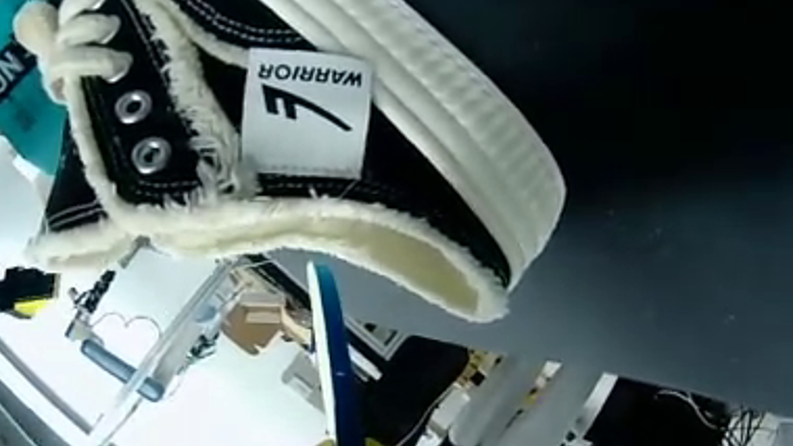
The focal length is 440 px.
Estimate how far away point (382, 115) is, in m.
0.119
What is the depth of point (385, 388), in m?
1.932
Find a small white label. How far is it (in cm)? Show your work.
Position in the image: (305, 96)
Opposite edges: (245, 109), (368, 118)
Span in the image = √((368 − 245)² + (118 − 109)²) = 123 px
Real span ≈ 3.4 cm
Distance from the camera = focal length × real span / span in the image = 440 × 3.4 / 123 = 12.2 cm
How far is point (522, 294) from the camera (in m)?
0.229
